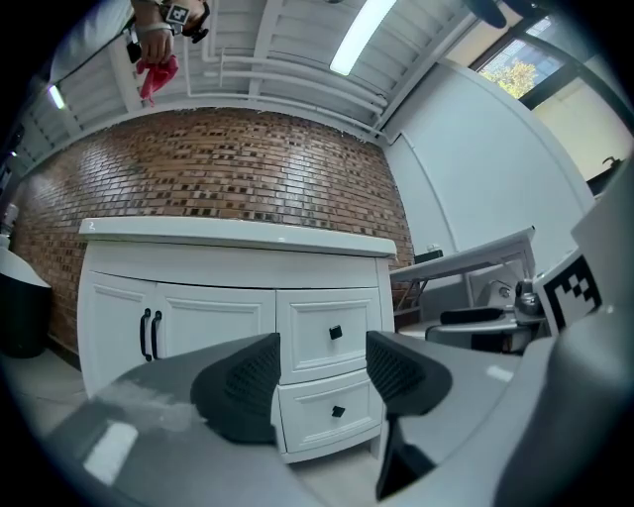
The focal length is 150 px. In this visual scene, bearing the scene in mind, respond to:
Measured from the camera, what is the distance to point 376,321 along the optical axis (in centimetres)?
37.7

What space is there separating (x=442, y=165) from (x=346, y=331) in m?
1.380

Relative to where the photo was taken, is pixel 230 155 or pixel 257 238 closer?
pixel 257 238

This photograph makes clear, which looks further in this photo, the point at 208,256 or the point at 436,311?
the point at 436,311

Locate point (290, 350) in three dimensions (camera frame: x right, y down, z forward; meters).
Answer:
(-0.062, 0.207, 0.290)

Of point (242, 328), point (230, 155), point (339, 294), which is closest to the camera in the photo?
point (242, 328)

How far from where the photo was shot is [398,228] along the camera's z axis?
3.712 ft

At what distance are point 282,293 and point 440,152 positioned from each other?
4.968 ft

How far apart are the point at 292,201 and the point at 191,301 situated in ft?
2.537

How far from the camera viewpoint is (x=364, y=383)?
31.0cm

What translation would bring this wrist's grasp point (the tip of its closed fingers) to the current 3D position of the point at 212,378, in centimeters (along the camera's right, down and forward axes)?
(-4.8, -0.8, -7.1)

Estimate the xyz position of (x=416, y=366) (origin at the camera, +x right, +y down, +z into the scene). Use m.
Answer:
(0.040, 0.047, 0.047)

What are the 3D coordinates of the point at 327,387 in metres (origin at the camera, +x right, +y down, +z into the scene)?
(0.019, 0.312, 0.282)

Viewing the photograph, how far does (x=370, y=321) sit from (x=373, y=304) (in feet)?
0.152

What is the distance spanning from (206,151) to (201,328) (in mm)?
1161

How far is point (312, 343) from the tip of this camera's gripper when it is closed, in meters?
0.251

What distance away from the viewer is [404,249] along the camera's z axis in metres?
1.091

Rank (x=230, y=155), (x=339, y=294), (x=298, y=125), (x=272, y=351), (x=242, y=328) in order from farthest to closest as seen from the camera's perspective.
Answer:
(x=298, y=125) → (x=230, y=155) → (x=339, y=294) → (x=242, y=328) → (x=272, y=351)

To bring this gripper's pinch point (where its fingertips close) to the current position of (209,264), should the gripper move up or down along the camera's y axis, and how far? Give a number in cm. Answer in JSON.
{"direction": "up", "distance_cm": 3.3}

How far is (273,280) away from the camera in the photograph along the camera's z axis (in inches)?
12.60

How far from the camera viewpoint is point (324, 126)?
1.226 m

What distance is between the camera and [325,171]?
1039 mm

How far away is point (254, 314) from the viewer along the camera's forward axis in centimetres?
28.6

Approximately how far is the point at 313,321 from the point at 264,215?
2.221 feet

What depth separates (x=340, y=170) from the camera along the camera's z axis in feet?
3.583

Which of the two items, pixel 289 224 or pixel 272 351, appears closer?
pixel 272 351

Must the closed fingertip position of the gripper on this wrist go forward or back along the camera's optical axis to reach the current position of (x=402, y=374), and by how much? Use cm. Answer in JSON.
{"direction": "back", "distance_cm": 5.7}
